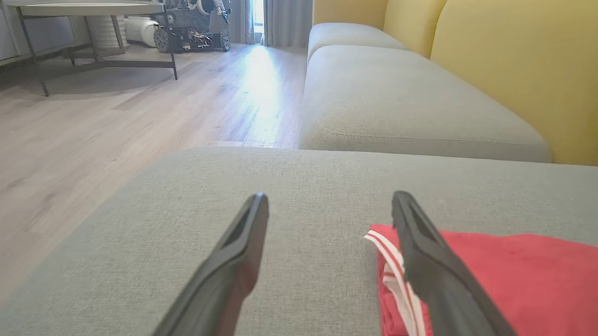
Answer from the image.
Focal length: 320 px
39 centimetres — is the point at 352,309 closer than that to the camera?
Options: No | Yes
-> Yes
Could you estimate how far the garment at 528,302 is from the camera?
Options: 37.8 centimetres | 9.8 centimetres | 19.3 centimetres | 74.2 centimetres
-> 19.3 centimetres
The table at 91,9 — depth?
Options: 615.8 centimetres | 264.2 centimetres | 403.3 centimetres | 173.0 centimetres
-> 173.0 centimetres
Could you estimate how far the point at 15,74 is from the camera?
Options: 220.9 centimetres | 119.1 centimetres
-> 220.9 centimetres
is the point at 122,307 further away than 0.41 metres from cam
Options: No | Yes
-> No
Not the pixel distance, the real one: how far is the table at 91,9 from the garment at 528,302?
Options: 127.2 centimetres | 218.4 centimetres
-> 218.4 centimetres
